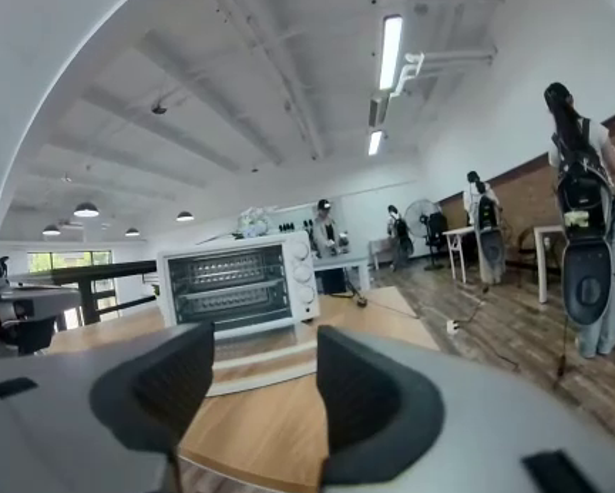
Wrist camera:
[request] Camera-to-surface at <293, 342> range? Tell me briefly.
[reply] It's 1.6 ft away.
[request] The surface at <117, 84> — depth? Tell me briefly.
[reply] I'd say 6.0 ft.
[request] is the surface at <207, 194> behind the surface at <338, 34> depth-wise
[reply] Yes.
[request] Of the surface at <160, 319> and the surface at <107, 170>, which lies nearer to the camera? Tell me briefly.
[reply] The surface at <160, 319> is nearer.
